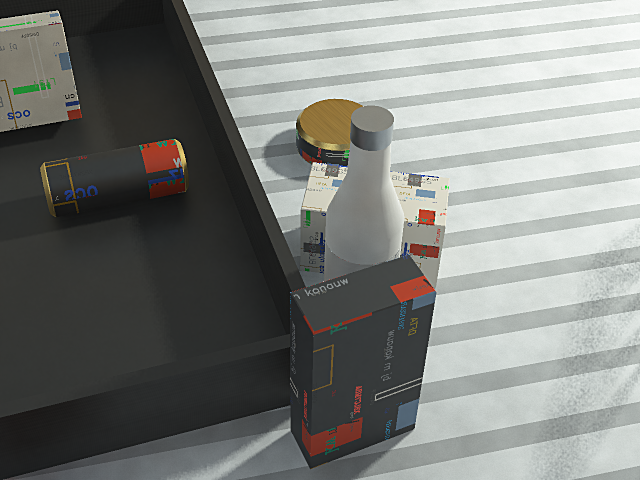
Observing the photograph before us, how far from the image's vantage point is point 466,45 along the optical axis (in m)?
1.140

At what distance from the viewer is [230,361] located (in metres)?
0.697

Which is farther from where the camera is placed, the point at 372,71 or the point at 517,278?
the point at 372,71

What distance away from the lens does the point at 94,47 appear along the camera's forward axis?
1.115 metres

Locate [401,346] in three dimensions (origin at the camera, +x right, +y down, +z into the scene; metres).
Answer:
(0.057, 0.075, 0.657)

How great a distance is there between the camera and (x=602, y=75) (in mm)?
1101

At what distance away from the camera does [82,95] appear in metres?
1.047

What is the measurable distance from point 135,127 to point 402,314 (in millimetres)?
485

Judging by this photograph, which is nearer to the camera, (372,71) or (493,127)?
(493,127)

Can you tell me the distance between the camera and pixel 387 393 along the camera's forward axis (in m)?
0.692

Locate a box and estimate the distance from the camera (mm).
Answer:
(358, 358), 645 mm

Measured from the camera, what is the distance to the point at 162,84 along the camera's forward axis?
1.065m

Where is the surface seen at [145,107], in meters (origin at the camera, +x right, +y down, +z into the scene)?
(-0.192, -0.146, 1.034)

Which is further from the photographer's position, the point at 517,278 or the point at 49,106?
the point at 49,106

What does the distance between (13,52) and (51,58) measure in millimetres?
37

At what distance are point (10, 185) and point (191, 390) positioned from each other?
1.170 feet

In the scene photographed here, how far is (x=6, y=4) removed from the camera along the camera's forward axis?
1.075m

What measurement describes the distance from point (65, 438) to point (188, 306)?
0.575 feet
